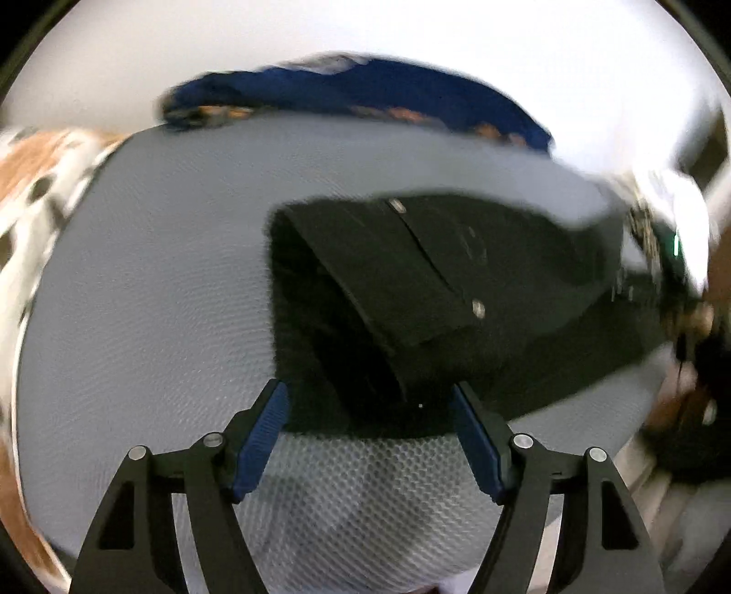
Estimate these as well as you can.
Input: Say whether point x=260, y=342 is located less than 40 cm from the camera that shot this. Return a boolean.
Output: true
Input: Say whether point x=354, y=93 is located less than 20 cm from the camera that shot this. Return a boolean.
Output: false
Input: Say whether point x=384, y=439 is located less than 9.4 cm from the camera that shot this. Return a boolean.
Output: false
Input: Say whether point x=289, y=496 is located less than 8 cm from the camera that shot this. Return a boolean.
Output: false
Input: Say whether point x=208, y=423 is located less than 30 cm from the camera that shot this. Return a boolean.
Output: true
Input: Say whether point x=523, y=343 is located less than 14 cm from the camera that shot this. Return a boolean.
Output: false
